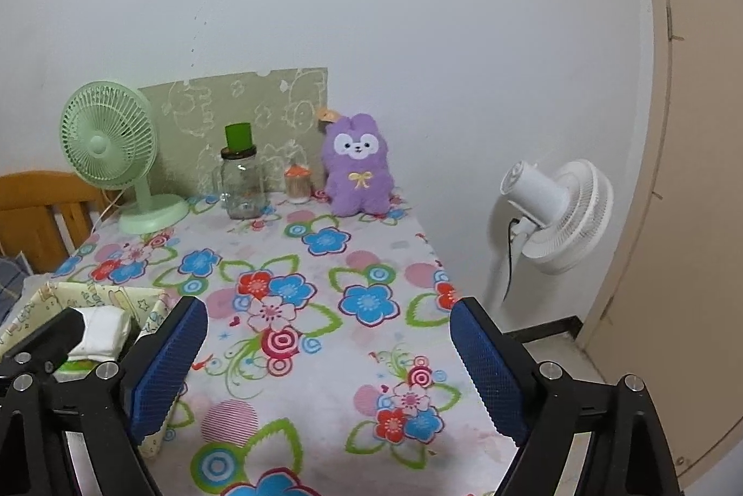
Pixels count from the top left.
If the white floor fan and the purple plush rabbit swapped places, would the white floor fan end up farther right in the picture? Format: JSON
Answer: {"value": "no"}
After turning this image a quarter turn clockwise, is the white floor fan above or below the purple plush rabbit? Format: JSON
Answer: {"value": "below"}
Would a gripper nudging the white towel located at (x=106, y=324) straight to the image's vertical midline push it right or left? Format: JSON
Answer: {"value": "right"}
